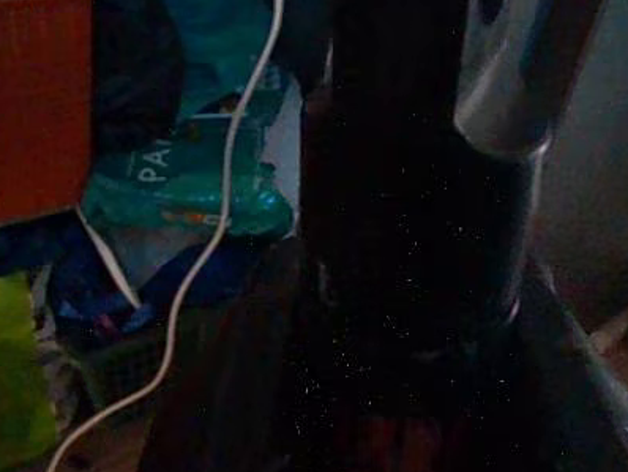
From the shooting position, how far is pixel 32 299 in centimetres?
68.9

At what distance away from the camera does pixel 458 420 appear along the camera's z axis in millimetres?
69

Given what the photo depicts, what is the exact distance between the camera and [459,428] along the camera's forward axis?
69 millimetres

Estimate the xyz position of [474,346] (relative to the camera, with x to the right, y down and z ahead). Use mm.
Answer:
(16, 11, 64)

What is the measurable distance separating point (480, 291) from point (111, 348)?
2.471 ft

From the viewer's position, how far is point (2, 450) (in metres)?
0.808

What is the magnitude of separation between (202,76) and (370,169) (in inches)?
26.47

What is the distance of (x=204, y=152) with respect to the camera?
2.161 feet

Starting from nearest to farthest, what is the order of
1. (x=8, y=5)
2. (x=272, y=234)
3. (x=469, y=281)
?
(x=469, y=281) < (x=8, y=5) < (x=272, y=234)

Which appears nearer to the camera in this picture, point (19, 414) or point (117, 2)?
point (117, 2)

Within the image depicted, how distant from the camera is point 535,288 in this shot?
7.2cm

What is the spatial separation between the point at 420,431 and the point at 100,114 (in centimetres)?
57.7

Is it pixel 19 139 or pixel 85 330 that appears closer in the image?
pixel 19 139

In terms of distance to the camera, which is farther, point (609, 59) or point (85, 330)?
point (85, 330)

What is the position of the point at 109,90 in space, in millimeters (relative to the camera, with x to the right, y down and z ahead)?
(-182, -130, 584)

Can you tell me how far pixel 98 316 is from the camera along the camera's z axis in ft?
2.434

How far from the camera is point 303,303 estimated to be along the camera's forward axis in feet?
0.226

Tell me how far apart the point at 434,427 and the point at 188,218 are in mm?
589

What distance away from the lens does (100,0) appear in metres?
0.568

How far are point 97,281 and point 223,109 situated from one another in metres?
0.240

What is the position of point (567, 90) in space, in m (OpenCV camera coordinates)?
(0.235, -0.134, 0.587)

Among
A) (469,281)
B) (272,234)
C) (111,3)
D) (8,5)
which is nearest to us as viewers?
(469,281)
